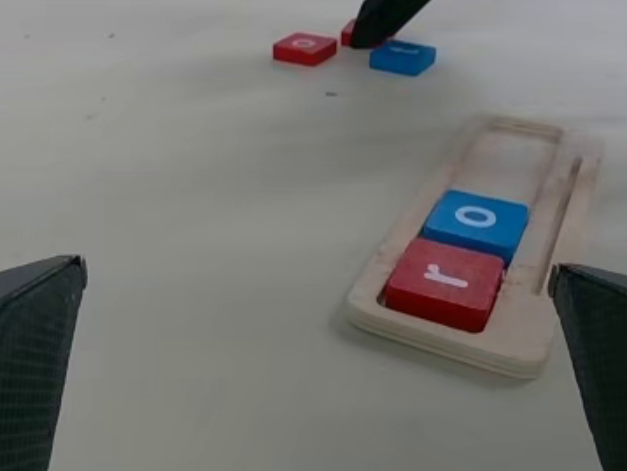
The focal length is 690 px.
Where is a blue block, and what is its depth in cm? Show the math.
Location: (484, 224)
Edge pixels: (434, 209), (521, 236)
Span in the image = √((521 - 434)² + (236 - 209)²) = 91 px
True span ≈ 3.5 cm
Distance from the camera = focal length · true span / span in the image = 690 · 3.5 / 91 = 26.5 cm
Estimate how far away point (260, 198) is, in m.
0.313
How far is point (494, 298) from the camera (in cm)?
23.8
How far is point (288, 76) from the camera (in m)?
0.441
